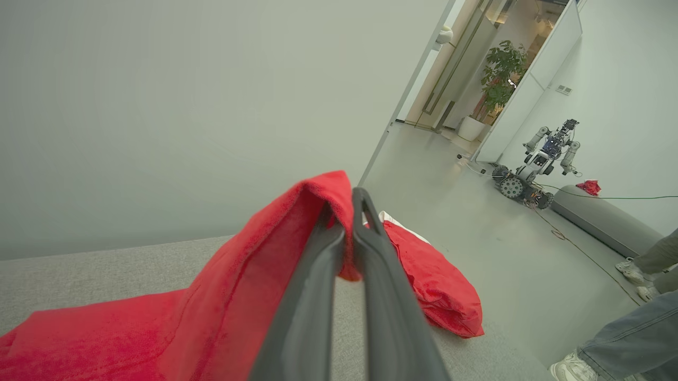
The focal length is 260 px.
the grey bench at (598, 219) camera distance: 91.8 in
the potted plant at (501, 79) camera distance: 155.1 in
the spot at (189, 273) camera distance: 10.5 in
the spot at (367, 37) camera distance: 22.6 in
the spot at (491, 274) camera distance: 47.9 in
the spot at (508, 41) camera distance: 140.9 in
